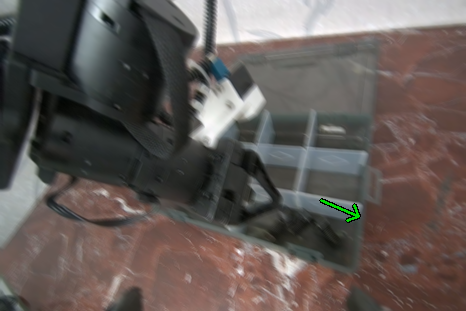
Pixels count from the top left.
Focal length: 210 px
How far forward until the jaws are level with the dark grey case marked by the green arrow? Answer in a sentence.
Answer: The gripper's remaining advance to be level with the dark grey case marked by the green arrow is 13.3 centimeters.
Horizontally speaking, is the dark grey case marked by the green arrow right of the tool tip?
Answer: yep
